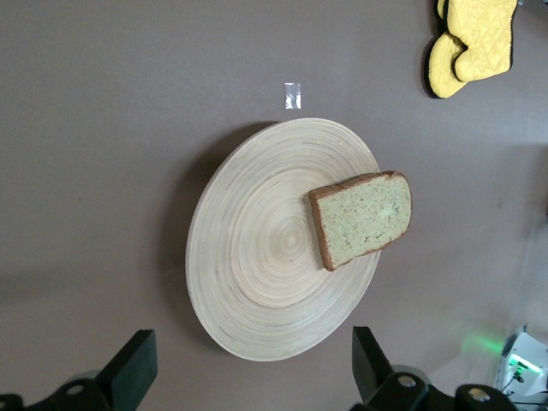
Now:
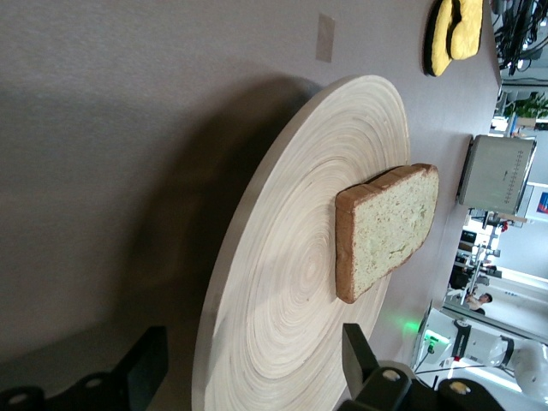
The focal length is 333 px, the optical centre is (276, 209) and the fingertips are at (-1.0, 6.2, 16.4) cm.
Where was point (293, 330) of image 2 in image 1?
[277, 279]
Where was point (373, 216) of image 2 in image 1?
[338, 207]
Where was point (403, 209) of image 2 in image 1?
[370, 204]
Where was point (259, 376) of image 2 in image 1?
[246, 297]
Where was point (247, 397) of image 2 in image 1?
[234, 303]
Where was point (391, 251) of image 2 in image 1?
[366, 236]
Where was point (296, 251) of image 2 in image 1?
[273, 225]
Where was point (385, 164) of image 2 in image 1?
[355, 172]
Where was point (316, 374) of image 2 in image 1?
[304, 316]
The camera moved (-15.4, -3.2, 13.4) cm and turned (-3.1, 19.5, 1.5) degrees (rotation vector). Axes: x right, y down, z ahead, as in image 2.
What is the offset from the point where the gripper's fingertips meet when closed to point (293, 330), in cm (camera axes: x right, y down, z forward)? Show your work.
Same point in image 1: (277, 279)
Lens distortion: small
With the camera's turn undone = (277, 279) rotated by (3.1, -19.5, -1.5) degrees = (162, 265)
Disparity in x = 162 - 293 = -131 px
Pixels from centre = 162 - 276 = -114 px
Depth = (focal length × move right - pixels from centre × move ahead) / disparity = (333 × (-15.4) - (-114) × 13.4) / (-131) = (-5128.2 - (-1527.6)) / (-131) = -3600.6 / (-131) = 27.5 cm
Right of the camera = (x - centre x) × depth / focal length = (293 - 276) × 27.5 / 333 = 1.4 cm
Down from the camera = (y - centre y) × depth / focal length = (330 - 209) × 27.5 / 333 = 10.0 cm
From the fingertips = (right, down, depth) - fingertips = (1.4, 10.0, 27.5) - (-1.0, 6.2, 16.4) = (2.4, 3.8, 11.1) cm
Between the fingers? no
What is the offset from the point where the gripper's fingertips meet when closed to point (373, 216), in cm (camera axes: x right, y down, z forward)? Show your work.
Same point in image 1: (338, 207)
Lens distortion: small
With the camera's turn undone = (338, 207) rotated by (3.1, -19.5, -1.5) degrees = (223, 189)
Disparity in x = 223 - 373 = -150 px
Pixels from centre = 223 - 276 = -53 px
Depth = (focal length × move right - pixels from centre × move ahead) / disparity = (333 × (-15.4) - (-53) × 13.4) / (-150) = (-5128.2 - (-710.2)) / (-150) = -4418 / (-150) = 29.5 cm
Right of the camera = (x - centre x) × depth / focal length = (373 - 276) × 29.5 / 333 = 8.6 cm
Down from the camera = (y - centre y) × depth / focal length = (216 - 209) × 29.5 / 333 = 0.6 cm
From the fingertips = (right, down, depth) - fingertips = (8.6, 0.6, 29.5) - (-1.0, 6.2, 16.4) = (9.6, -5.6, 13.1) cm
Between the fingers? no
